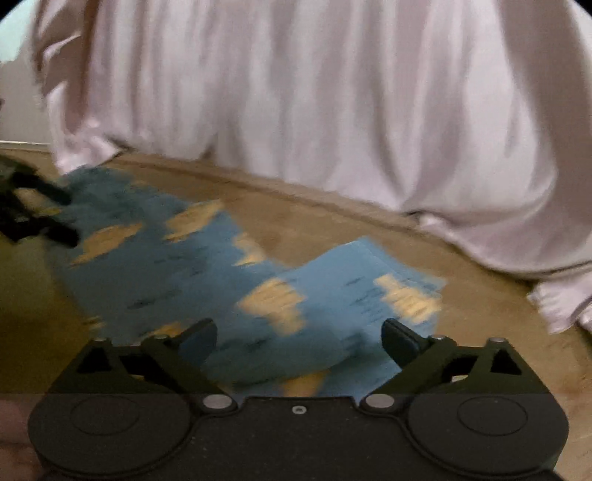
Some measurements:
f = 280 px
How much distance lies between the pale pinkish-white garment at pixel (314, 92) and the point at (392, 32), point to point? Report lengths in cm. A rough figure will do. Just about 16 centimeters.
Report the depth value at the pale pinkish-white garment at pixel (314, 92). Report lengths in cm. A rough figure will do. 37 centimeters or so.
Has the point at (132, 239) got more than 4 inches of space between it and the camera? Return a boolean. true
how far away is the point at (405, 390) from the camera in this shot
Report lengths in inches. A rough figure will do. Depth: 2 inches.
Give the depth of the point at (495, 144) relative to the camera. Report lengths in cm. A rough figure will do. Somewhere near 30 centimeters.
